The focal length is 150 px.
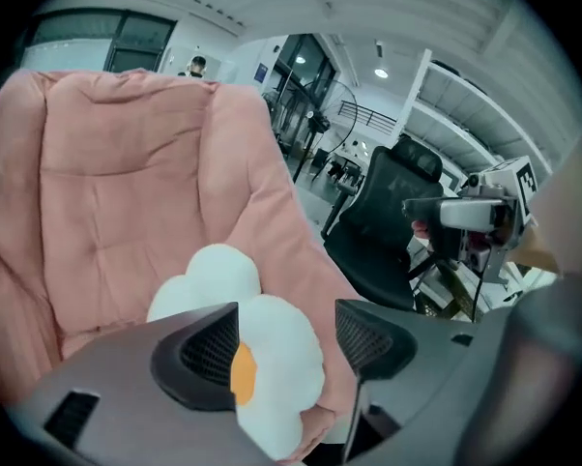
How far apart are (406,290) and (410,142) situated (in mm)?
837

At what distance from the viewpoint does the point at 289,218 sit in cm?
24.8

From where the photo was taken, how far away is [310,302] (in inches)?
7.71

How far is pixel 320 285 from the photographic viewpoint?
20.7 cm

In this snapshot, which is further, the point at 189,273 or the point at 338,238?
the point at 338,238

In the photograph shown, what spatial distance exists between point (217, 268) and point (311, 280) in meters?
0.137

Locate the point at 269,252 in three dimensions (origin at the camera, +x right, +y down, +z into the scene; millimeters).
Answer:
(-33, 30, 219)

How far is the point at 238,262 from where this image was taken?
19.8 cm

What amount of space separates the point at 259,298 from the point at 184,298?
0.104 m

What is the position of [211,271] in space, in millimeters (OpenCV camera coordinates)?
(-111, 53, 184)

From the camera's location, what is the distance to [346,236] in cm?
75.5

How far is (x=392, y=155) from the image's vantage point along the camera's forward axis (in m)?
0.731

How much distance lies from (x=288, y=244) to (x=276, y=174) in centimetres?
13.2

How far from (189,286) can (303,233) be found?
0.627 feet

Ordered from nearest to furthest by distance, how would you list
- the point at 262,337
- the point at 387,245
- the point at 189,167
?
the point at 262,337 < the point at 189,167 < the point at 387,245

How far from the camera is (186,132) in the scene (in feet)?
0.745

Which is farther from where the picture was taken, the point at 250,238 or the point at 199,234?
the point at 199,234

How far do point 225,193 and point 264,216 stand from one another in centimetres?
8.8

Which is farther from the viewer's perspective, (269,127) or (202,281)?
(269,127)

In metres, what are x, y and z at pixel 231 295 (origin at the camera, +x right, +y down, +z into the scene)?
(-0.076, 0.081, 0.171)

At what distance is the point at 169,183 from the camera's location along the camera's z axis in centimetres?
23.0

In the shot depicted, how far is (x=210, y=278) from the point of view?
178 millimetres

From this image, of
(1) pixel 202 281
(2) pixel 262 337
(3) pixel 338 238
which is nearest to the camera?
(2) pixel 262 337
